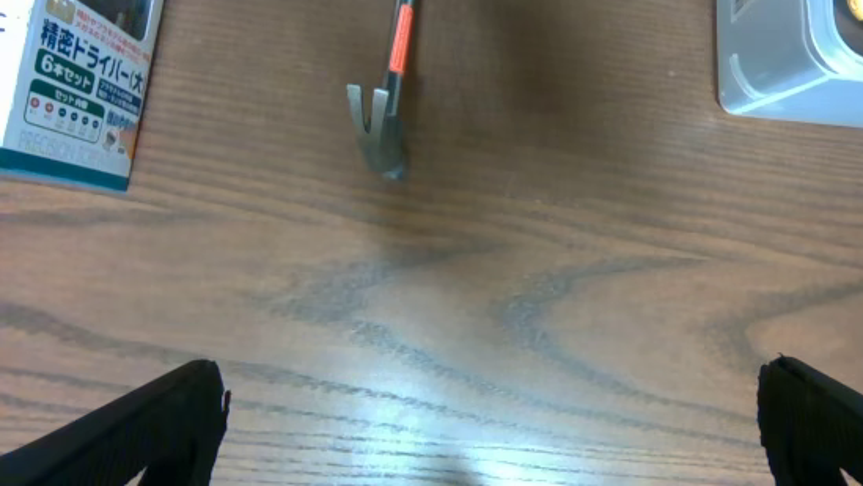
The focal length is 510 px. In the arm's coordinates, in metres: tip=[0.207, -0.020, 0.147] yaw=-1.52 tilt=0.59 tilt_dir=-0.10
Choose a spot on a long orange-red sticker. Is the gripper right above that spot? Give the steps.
Long orange-red sticker: at (403, 32)
Spot straight below the gripper: (473, 312)
Gap right in the picture ≈ -0.035 m
Gap up in the picture ≈ 0.131 m
Picture right, in the arm's axes = (cos(yaw), sin(yaw)) = (cos(-1.52), sin(-1.52)) = (0.051, -0.999)
Picture up, in the arm's axes = (-sin(yaw), cos(yaw)) = (0.999, 0.051)
Move = gap right * picture right + gap up * picture up = -0.035 * (0.051, -0.999) + 0.131 * (0.999, 0.051) = (0.129, 0.042) m
Goal = tip + move = (0.207, -0.020) + (0.129, 0.042) = (0.336, 0.022) m
Length of the move = sqrt(0.129^2 + 0.042^2) = 0.136 m
Lined up (within 0.02 m)? 0.136 >= 0.02, so no
